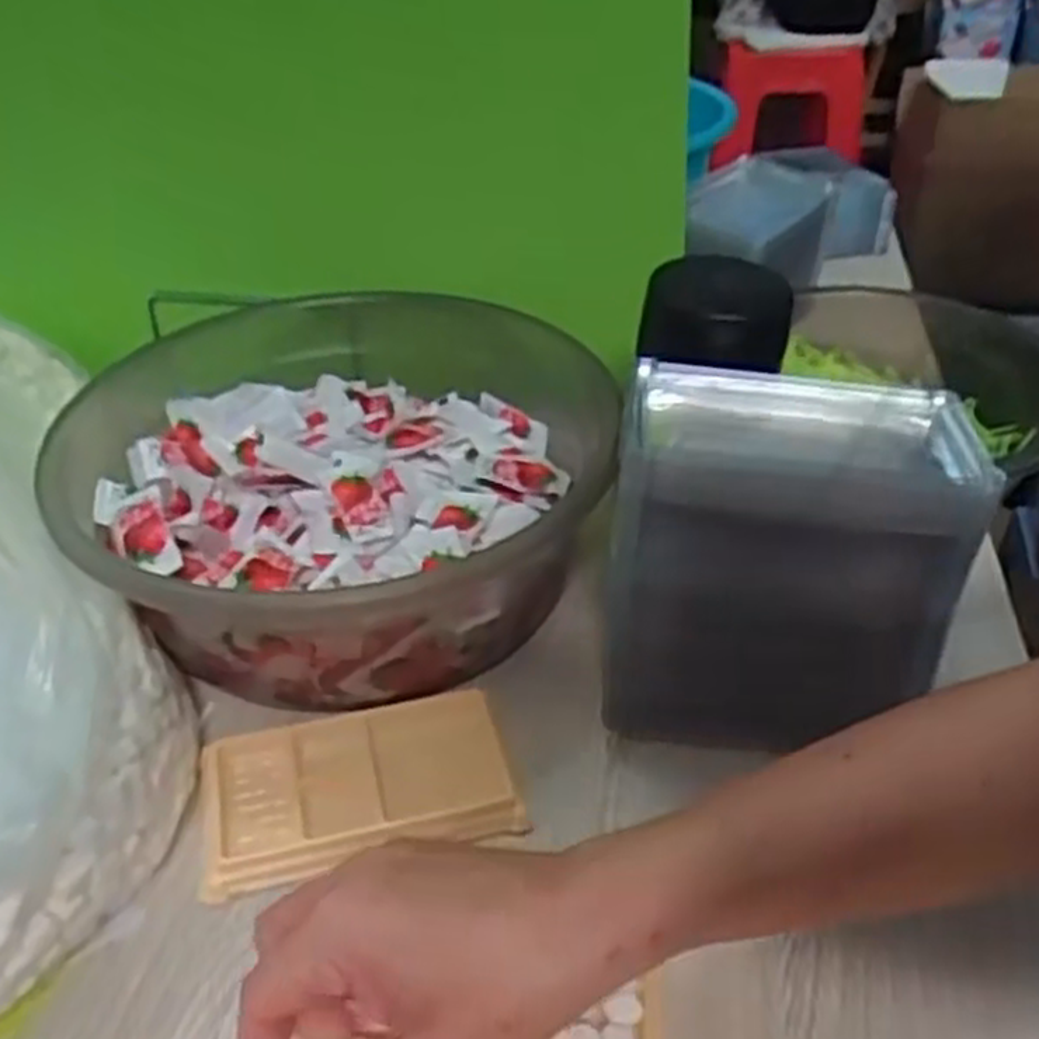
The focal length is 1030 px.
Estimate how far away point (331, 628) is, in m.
0.511
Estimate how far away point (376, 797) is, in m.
0.449
